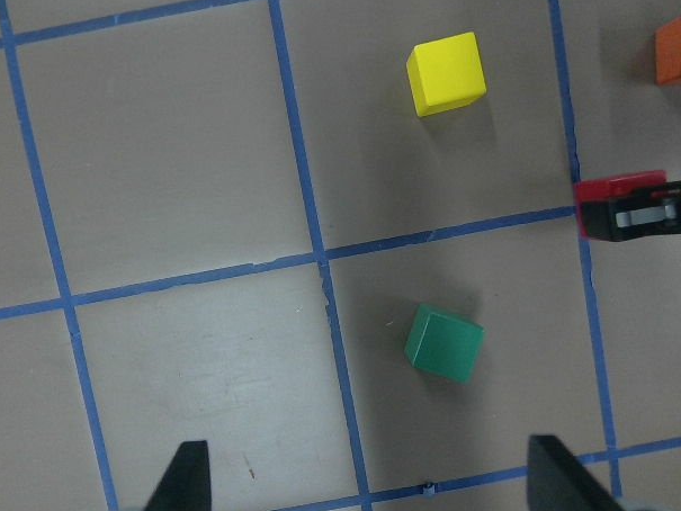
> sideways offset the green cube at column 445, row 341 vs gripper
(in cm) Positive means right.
+8.9
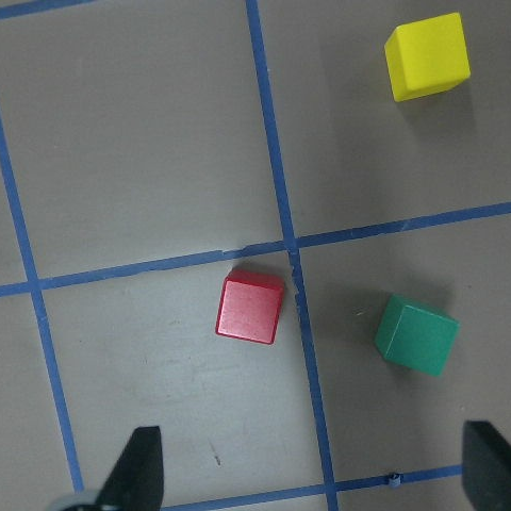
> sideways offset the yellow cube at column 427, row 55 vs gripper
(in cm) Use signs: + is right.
+10.8
